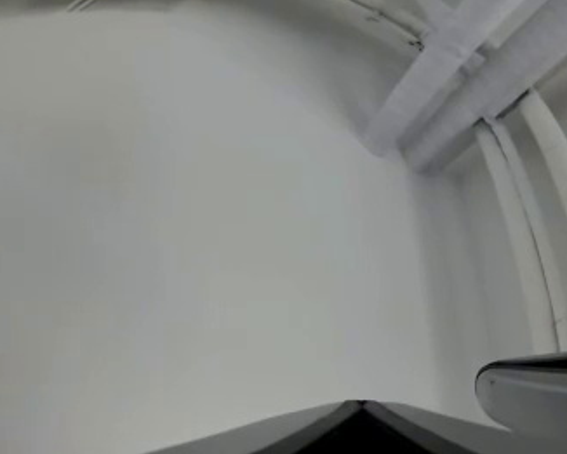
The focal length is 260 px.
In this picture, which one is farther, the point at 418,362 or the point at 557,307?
the point at 418,362

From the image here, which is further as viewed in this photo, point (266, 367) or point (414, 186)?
point (414, 186)

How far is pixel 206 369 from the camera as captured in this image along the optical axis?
564mm

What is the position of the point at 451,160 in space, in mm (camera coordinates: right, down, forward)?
(751, -337, 1050)

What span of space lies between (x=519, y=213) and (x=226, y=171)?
0.911 m

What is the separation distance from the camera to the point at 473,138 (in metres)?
0.896

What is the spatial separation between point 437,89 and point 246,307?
0.893 m

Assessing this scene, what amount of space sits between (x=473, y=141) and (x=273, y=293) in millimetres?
1016

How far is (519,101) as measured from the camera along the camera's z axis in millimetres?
645

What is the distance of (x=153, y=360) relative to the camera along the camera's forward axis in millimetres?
551

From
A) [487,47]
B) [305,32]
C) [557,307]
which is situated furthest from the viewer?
[305,32]

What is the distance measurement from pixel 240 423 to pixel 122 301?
394 millimetres

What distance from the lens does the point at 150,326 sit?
0.585 meters

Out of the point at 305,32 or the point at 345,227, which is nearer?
the point at 345,227

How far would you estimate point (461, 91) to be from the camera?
776 millimetres

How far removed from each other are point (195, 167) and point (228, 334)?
0.487 m

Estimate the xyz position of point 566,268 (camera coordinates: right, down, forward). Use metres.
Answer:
(0.859, 0.096, 0.505)

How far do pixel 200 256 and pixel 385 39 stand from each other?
67.31 inches

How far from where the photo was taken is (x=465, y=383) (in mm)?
651

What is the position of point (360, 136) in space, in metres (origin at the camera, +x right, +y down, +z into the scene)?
(0.307, -0.388, 1.059)

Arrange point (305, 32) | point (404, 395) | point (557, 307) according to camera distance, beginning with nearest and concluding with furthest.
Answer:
point (557, 307), point (404, 395), point (305, 32)

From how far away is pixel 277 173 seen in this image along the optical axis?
86.4cm

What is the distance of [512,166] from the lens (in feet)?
2.122
